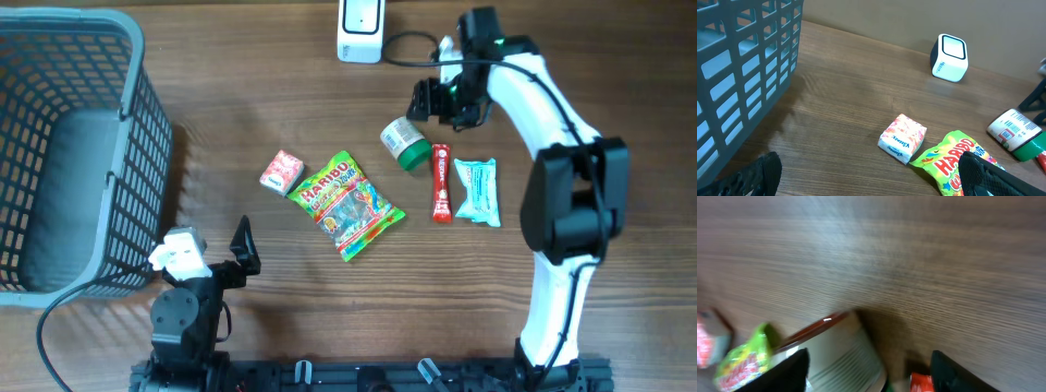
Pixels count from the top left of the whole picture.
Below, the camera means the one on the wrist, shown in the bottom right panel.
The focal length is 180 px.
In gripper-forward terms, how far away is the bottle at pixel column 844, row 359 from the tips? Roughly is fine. Approximately 2 centimeters
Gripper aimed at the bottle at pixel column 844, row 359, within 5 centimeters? Yes
